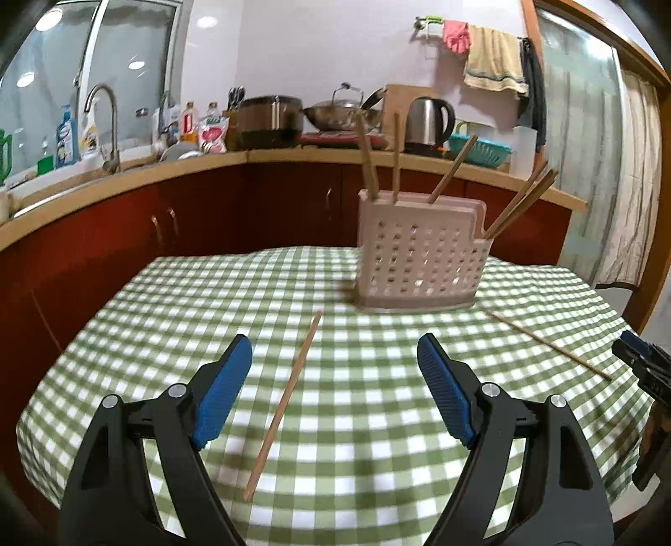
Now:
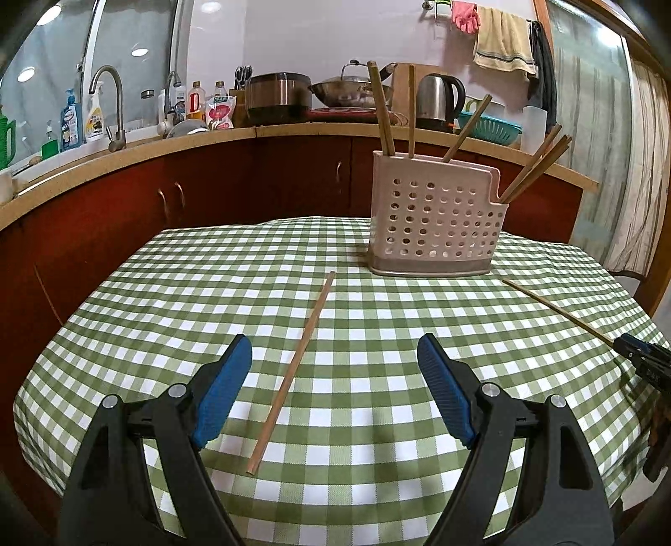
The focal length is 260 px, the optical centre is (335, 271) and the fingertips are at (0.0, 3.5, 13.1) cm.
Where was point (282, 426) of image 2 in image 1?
[273, 459]
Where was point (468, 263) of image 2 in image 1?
[452, 298]
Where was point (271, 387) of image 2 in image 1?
[263, 424]
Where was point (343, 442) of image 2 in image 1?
[328, 475]
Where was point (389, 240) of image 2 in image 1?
[374, 279]
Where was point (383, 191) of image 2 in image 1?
[367, 234]
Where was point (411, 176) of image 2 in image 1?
[395, 219]
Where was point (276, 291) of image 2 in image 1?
[266, 329]
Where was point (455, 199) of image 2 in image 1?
[439, 239]
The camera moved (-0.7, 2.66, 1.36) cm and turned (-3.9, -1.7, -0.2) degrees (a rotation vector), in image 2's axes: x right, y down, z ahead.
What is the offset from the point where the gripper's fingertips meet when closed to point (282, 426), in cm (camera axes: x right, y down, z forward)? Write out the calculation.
Match in image 1: (273, 459)
Lens distortion: too large to triangulate
Estimated depth ≈ 15.1 cm
Right of the camera ≈ -3.6 cm
Down from the camera ≈ 10.5 cm
From the fingertips = (right, down, depth) - fingertips = (-3.6, 10.5, 15.1) - (0.0, 3.5, 13.1) = (-3.6, 7.0, 2.0) cm
Would closing now pinch that exact spot? no
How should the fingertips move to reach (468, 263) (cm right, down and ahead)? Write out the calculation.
Match in image 1: (452, 298)
Lens distortion: too large to triangulate
Estimated depth ≈ 31.7 cm
Right of the camera ≈ 17.8 cm
Down from the camera ≈ -1.1 cm
From the fingertips = (right, down, depth) - fingertips = (17.8, -1.1, 31.7) - (0.0, 3.5, 13.1) = (17.8, -4.6, 18.6) cm
Would closing now pinch that exact spot? no
